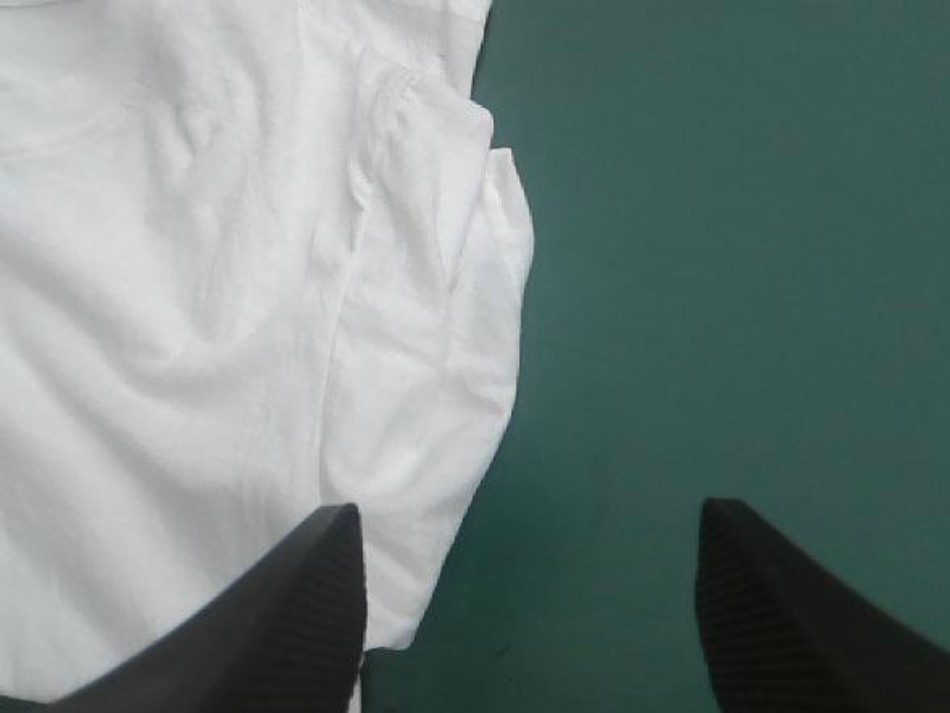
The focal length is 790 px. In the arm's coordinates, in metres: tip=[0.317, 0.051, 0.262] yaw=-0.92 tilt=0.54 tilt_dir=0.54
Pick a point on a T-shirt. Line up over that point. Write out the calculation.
T-shirt: pixel (266, 233)
Where the gripper would land: (483, 515)
Gap right in the image ≈ -0.085 m
Gap up in the image ≈ 0.103 m
Image right, in the arm's axes = (cos(yaw), sin(yaw)) = (cos(-0.92), sin(-0.92)) = (0.606, -0.796)
Image up, in the arm's axes = (-sin(yaw), cos(yaw)) = (0.796, 0.606)
Move = gap right · image right + gap up · image up = -0.085 · (0.606, -0.796) + 0.103 · (0.796, 0.606) = (0.030, 0.130) m
Goal = tip + move = (0.317, 0.051) + (0.030, 0.130) = (0.347, 0.181) m
Distance to move = √(0.030² + 0.130²) = 0.133 m
Lined up before the move (within 0.02 m)? 0.133 ≥ 0.02, so no
